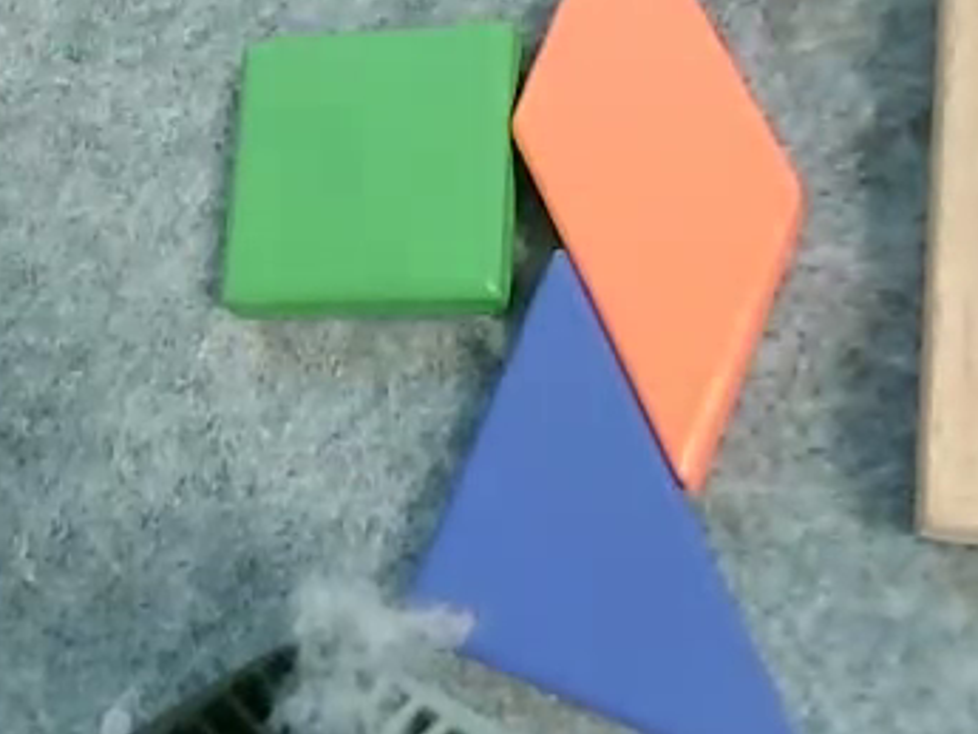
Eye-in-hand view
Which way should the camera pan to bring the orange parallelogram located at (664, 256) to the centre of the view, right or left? right
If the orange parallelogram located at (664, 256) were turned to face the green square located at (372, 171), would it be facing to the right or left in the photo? left
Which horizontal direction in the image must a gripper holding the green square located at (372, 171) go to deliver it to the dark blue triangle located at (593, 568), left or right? right
